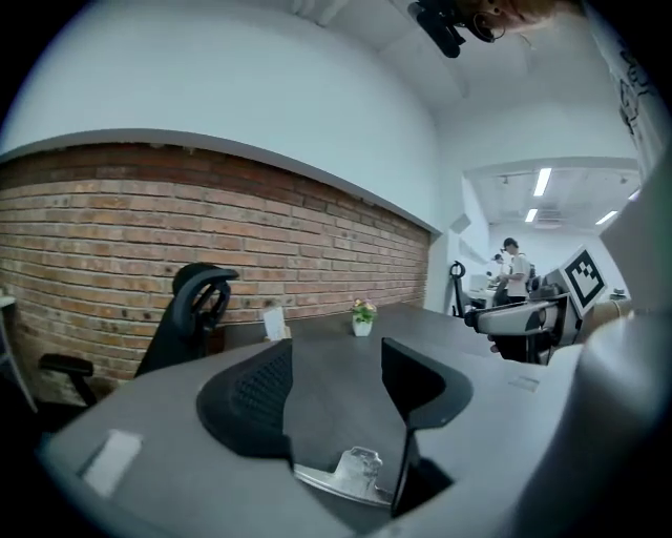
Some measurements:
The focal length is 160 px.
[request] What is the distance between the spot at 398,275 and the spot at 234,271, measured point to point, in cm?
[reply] 111.0 cm
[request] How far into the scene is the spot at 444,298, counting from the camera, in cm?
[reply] 135.2 cm
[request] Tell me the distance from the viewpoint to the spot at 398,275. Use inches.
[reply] 46.1 in
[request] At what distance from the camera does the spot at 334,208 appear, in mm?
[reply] 792 mm
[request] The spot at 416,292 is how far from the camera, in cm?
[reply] 137.3 cm
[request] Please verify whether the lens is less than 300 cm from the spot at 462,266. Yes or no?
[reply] yes
